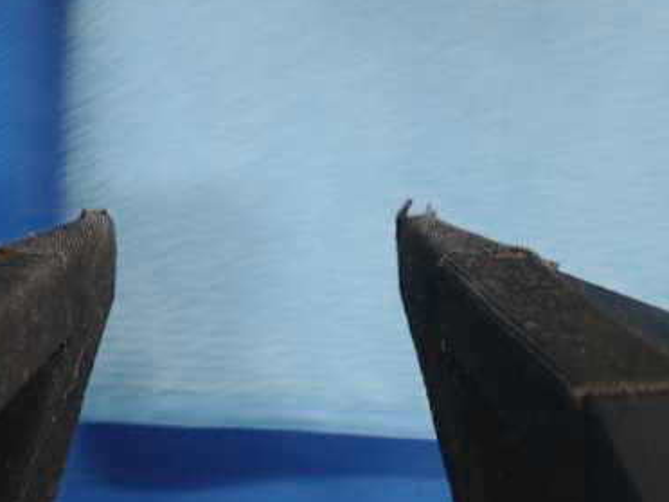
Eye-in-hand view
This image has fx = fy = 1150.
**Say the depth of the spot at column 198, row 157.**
Approx. 0.195 m.

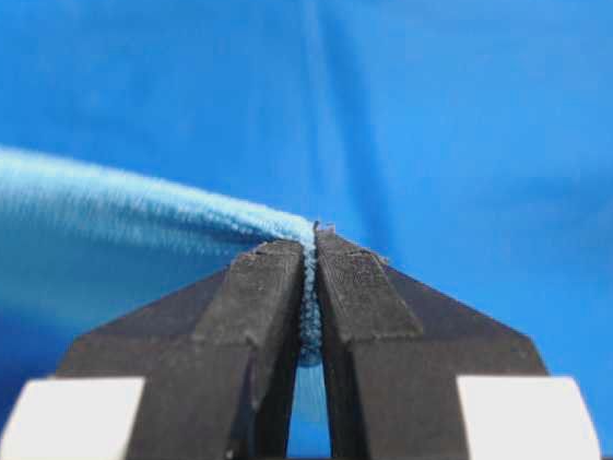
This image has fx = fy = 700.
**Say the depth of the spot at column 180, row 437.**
Approx. 0.074 m.

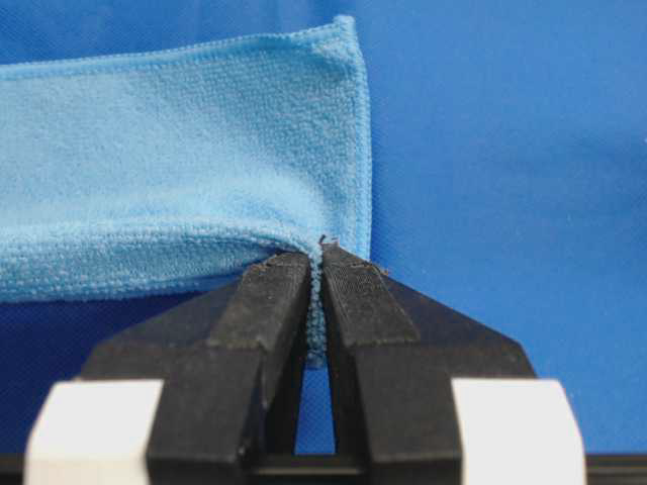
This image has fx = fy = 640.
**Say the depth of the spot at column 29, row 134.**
Approx. 0.172 m.

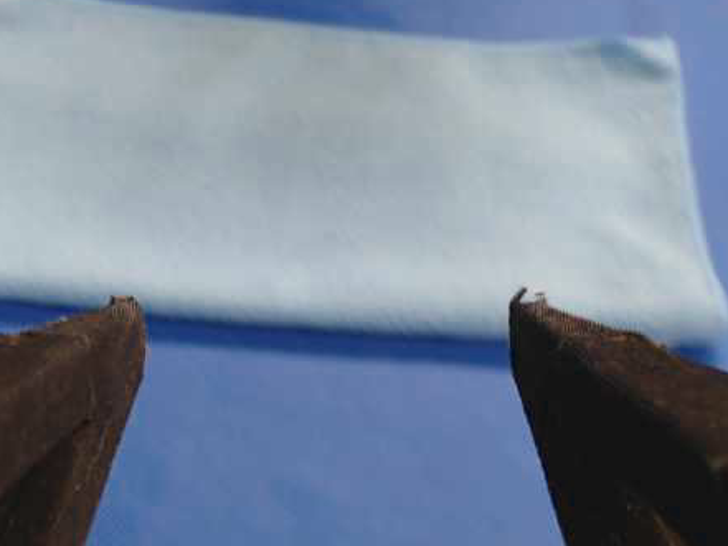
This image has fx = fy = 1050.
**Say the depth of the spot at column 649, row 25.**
Approx. 0.437 m.

